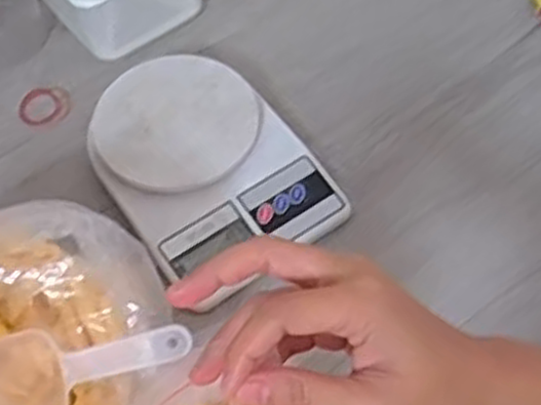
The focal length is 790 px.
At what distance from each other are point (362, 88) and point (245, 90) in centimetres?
12.1

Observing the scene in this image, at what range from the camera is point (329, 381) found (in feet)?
0.993

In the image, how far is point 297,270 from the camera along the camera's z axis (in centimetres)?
31.9

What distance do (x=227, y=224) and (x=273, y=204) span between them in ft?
0.131

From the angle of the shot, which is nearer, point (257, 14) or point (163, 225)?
point (163, 225)

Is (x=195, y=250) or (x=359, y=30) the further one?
(x=359, y=30)

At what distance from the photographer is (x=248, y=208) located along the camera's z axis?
61.7 cm

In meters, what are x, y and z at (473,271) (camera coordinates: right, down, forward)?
(0.156, 0.053, 0.602)

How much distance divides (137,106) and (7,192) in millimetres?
137

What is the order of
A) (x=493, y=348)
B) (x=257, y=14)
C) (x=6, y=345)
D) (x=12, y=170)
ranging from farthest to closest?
(x=257, y=14) → (x=12, y=170) → (x=6, y=345) → (x=493, y=348)

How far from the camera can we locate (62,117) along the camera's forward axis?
0.708m

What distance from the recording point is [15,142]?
0.698m

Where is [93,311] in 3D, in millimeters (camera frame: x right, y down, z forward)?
(-107, 66, 478)

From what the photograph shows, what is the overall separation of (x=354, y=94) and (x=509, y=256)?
21.1 cm

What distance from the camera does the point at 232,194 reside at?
619 mm

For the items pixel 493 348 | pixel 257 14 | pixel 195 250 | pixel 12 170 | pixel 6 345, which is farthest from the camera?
pixel 257 14

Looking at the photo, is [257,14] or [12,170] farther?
[257,14]

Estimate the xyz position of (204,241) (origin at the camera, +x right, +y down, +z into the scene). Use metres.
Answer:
(-0.050, 0.030, 0.605)

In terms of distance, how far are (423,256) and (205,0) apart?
13.39 inches

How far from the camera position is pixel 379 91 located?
71.4 cm

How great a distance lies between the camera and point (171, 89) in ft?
2.176

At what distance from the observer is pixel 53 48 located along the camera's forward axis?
2.405 ft

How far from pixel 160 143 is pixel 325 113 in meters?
0.161
